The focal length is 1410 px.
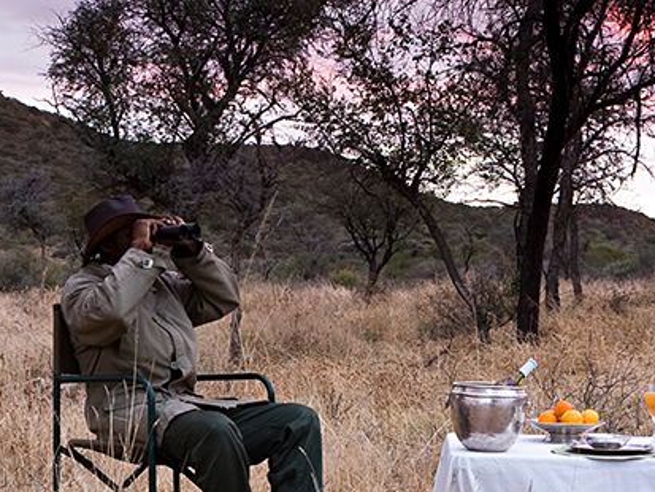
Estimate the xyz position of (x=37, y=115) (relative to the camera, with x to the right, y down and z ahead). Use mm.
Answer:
(-10258, -4661, 50490)

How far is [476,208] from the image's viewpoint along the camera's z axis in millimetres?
42246

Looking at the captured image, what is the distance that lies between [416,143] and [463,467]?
1009cm

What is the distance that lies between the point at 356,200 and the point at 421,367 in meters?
13.4

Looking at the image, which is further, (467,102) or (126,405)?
(467,102)

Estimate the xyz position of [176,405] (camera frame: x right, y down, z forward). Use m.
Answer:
(-0.52, 0.55, 5.03)

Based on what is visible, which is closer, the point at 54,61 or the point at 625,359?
the point at 625,359

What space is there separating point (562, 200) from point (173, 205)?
4.65 metres

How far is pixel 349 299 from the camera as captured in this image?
18295 mm

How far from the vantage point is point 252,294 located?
677 inches

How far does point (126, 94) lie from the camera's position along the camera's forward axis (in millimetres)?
18422

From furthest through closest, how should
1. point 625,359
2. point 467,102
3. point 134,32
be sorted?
point 134,32 > point 467,102 > point 625,359

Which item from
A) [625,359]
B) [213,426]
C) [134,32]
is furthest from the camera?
[134,32]

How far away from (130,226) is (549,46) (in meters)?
5.57

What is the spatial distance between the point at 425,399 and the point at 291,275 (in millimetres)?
17462

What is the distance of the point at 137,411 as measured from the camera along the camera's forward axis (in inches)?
201

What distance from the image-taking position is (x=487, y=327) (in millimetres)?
12086

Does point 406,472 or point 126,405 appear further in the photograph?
point 406,472

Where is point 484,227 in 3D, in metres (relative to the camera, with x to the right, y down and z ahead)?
(4.35, -0.51, 38.97)

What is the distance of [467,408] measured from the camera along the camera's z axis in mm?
4874

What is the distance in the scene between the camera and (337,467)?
663 centimetres

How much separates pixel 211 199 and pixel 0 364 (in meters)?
7.88

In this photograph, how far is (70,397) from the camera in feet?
26.7
